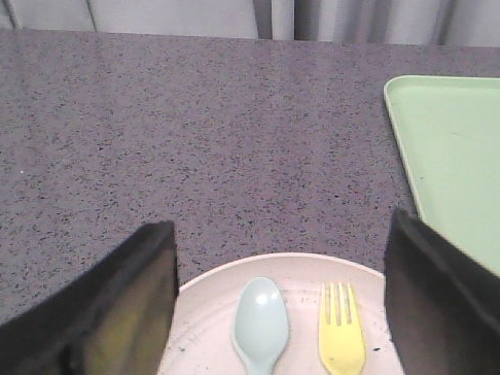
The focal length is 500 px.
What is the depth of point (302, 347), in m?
0.297
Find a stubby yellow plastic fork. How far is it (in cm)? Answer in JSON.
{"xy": [341, 330], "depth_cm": 30.0}
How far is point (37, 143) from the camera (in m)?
0.438
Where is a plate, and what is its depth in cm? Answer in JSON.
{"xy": [201, 369], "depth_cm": 28.5}
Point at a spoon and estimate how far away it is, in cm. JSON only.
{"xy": [260, 330], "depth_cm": 29.6}
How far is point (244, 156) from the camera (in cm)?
43.5
